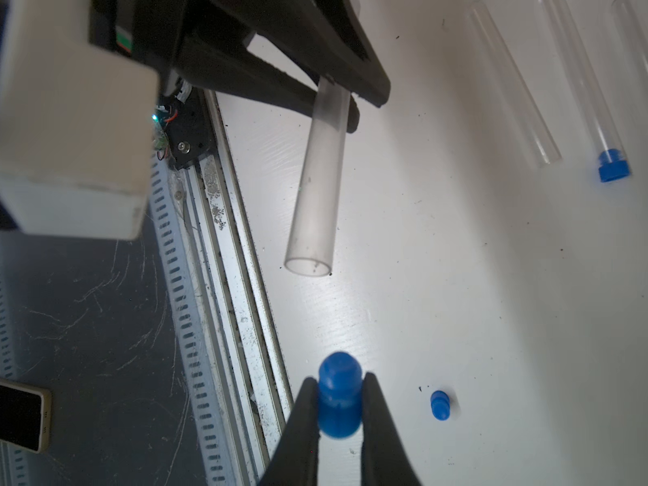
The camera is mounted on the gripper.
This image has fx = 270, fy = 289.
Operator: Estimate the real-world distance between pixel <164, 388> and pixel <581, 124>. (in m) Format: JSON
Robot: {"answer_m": 0.496}
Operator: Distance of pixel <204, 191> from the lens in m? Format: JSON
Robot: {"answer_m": 0.340}
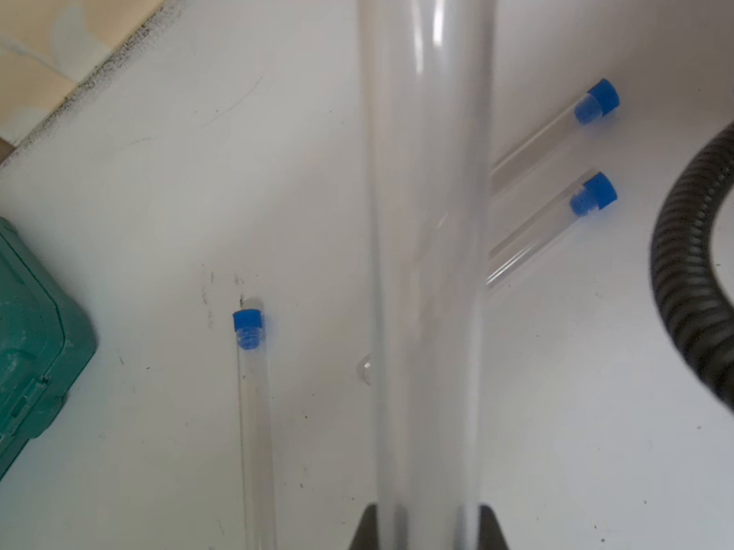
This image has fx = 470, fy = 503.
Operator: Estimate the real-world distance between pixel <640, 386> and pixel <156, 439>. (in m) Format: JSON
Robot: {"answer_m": 0.279}
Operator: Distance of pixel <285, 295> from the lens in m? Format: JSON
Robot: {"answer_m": 0.297}
